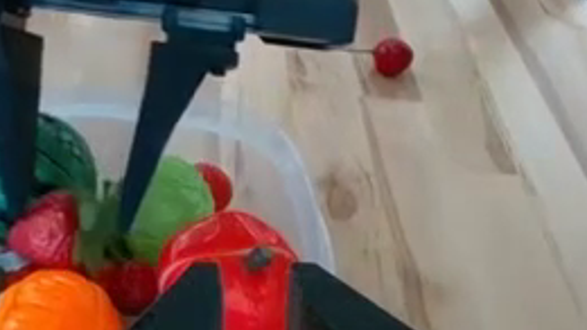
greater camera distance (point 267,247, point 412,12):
Point 412,12.
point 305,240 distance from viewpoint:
342 millimeters.
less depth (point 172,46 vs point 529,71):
Point 172,46.
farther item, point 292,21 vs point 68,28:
Point 68,28.
